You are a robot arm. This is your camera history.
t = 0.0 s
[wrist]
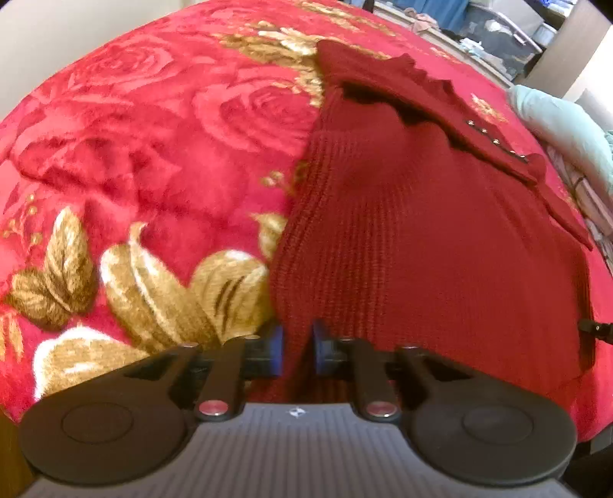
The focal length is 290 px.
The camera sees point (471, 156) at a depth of 14 inches.
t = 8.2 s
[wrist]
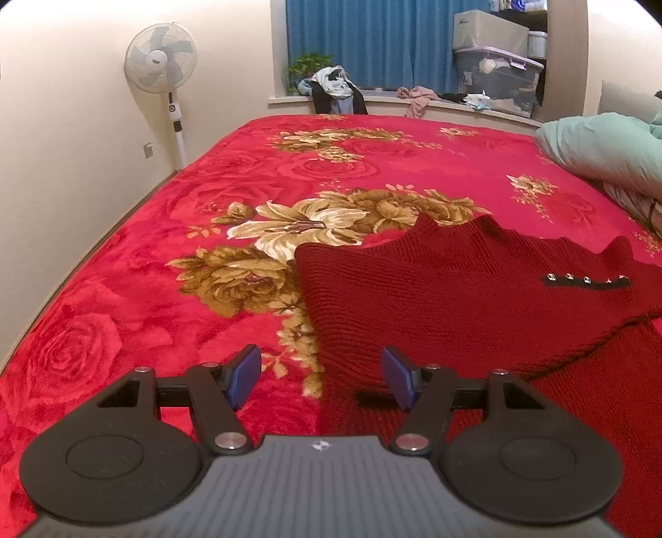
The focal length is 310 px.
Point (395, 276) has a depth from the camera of 12 inches.
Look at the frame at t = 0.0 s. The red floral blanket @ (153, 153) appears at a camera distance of 8 inches.
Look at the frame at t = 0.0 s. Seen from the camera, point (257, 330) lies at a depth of 6 inches.
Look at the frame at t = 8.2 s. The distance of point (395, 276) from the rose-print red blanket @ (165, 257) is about 12 inches.
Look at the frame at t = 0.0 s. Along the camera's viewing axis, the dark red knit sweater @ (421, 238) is 8 inches out.
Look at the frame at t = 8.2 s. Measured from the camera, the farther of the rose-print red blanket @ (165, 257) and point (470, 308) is the rose-print red blanket @ (165, 257).
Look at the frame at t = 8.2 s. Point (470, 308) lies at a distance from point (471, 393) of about 9 inches.
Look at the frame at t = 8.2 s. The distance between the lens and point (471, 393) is 3 inches.
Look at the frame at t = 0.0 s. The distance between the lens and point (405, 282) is 7 inches.
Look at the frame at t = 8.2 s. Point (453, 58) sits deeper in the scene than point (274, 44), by 13 inches.
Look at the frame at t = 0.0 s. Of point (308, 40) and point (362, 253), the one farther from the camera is point (308, 40).
